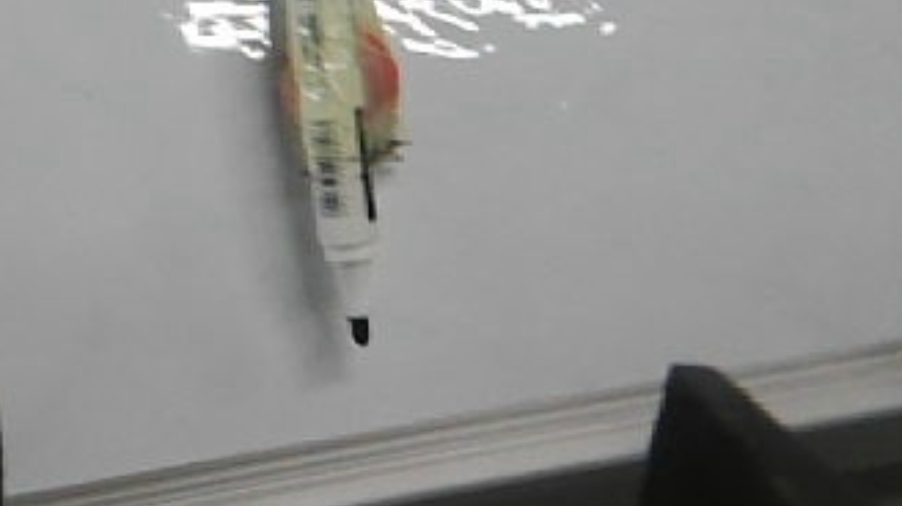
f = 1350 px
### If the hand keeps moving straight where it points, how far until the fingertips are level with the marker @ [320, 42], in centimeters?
20.0

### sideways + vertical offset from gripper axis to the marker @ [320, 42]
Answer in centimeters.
right: 0.2, down: 3.3

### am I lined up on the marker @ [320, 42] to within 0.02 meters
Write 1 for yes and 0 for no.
0

